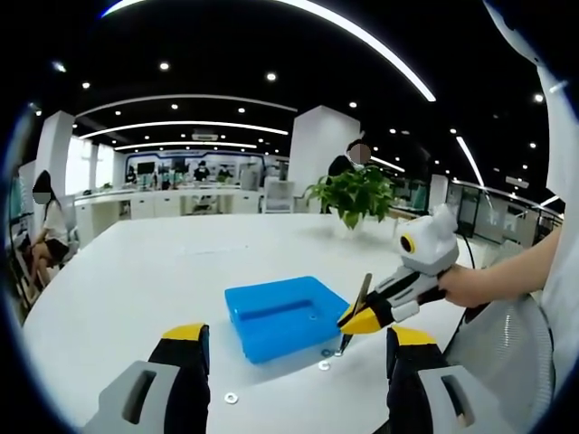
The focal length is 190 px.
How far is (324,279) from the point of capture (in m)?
0.461

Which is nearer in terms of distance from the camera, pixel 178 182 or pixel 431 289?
pixel 431 289

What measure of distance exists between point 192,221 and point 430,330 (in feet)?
3.374

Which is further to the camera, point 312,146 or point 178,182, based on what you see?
point 178,182

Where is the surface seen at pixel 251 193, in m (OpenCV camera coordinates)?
(-0.746, -0.635, 2.782)

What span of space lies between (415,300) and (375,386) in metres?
0.125

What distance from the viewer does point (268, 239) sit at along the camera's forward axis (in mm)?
723

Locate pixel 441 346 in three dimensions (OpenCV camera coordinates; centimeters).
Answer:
(24.9, 19.6, 22.4)

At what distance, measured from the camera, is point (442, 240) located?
0.180m

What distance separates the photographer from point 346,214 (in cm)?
77.0

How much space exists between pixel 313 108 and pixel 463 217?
4.746 m

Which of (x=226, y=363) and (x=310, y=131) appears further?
(x=310, y=131)

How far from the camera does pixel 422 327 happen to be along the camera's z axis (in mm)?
282

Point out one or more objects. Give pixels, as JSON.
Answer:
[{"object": "table", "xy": [137, 289]}]

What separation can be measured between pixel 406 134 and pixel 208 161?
5.016 meters

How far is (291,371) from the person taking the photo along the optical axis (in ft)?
0.660

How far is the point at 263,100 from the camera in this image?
3.079 meters

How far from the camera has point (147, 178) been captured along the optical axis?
3.892m
